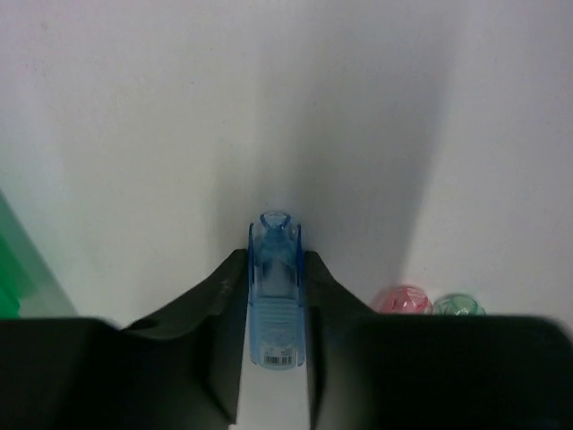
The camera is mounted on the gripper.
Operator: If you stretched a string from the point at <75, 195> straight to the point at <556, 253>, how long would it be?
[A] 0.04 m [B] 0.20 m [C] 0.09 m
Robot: [B]
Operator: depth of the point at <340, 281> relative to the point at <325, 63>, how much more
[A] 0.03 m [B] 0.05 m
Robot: [B]
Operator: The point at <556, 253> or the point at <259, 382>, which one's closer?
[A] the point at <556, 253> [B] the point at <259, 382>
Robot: [A]
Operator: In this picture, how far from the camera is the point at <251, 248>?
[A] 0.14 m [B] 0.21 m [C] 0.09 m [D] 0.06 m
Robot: [A]
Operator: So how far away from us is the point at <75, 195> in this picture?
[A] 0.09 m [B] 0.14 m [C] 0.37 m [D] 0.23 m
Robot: [B]
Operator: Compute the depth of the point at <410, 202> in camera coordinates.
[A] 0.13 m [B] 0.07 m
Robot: [A]
